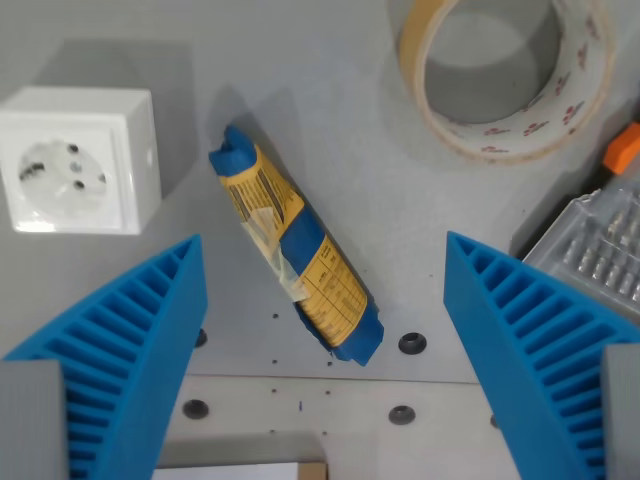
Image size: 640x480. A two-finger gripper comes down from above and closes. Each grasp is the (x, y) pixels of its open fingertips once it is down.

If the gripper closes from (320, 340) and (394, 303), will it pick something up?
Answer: No

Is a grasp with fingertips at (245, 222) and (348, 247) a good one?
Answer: No

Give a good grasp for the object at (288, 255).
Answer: [[263, 265], [341, 222]]

